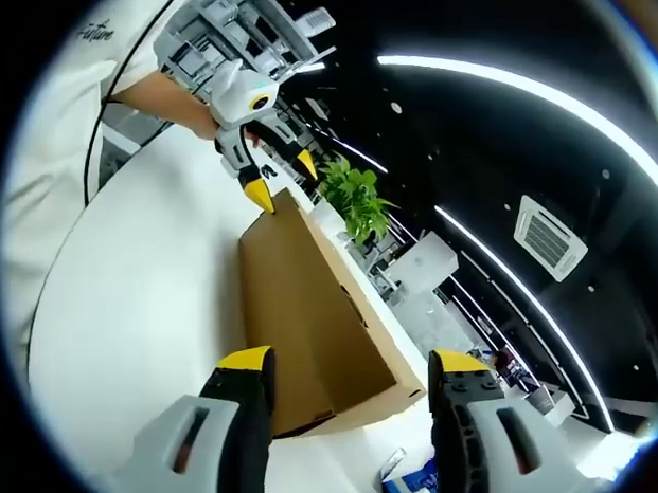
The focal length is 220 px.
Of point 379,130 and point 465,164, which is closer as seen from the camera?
point 465,164

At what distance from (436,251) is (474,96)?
357.2cm

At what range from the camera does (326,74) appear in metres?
3.514

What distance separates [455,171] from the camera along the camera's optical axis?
9.667ft

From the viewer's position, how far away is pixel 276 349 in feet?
0.541

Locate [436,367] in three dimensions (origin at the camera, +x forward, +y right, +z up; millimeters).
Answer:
(84, 49, -57)

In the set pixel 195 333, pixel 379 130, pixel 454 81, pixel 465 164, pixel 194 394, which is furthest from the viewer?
pixel 379 130

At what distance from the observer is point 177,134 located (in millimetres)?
380

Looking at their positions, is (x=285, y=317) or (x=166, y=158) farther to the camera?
(x=166, y=158)

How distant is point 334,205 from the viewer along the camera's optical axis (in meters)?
0.832

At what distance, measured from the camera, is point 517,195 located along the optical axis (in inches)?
78.95

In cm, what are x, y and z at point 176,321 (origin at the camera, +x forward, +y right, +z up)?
(14.2, -12.4, -5.9)

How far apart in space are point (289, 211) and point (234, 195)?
0.837 feet

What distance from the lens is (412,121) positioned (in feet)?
9.526

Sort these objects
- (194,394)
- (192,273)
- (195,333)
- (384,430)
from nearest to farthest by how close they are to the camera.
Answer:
(194,394)
(195,333)
(192,273)
(384,430)

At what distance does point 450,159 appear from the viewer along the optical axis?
111.47 inches

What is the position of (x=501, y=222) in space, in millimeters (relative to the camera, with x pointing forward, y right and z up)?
(2641, 2611, 385)

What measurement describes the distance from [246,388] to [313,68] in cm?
506.3

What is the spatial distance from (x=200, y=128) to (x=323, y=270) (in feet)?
0.872

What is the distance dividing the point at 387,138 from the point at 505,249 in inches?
119.76

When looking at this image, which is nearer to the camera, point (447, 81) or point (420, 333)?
point (420, 333)

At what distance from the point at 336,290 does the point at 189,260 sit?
0.164 metres

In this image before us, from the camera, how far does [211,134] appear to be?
24.9 cm
